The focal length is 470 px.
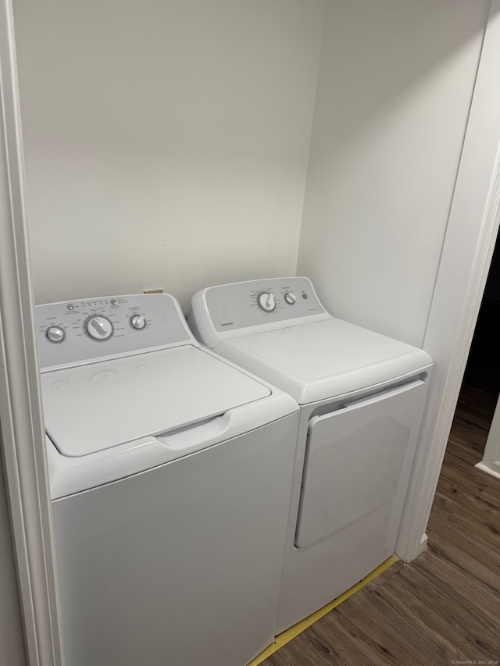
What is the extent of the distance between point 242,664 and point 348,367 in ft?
3.08

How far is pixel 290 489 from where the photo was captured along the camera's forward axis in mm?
1289

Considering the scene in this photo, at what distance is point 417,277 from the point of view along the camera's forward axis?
1.61 m

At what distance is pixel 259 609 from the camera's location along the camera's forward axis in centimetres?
137

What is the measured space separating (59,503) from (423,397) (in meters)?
1.20

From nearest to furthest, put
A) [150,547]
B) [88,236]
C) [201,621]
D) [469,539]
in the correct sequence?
[150,547] → [201,621] → [88,236] → [469,539]

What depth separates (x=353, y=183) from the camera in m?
1.77

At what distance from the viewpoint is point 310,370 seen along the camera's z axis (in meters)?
1.36

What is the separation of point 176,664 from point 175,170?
1.46 metres

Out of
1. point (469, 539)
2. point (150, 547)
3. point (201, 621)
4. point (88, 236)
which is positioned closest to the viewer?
point (150, 547)

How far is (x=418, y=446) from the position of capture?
5.57 feet

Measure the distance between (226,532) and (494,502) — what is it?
1.64 m

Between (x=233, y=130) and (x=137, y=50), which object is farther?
(x=233, y=130)

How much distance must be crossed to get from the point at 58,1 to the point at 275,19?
78cm

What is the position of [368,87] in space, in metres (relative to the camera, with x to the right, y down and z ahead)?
(0.42, -0.87, 1.66)

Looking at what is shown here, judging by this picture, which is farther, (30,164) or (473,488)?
(473,488)

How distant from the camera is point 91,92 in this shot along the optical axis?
136 cm

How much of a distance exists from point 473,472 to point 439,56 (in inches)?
76.3

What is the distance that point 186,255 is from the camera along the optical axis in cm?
171

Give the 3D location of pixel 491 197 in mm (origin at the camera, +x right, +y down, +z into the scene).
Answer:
(715, -402, 1384)

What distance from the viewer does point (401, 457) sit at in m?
1.64

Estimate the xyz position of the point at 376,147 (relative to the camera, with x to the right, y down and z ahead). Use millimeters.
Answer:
(453, -663, 1669)
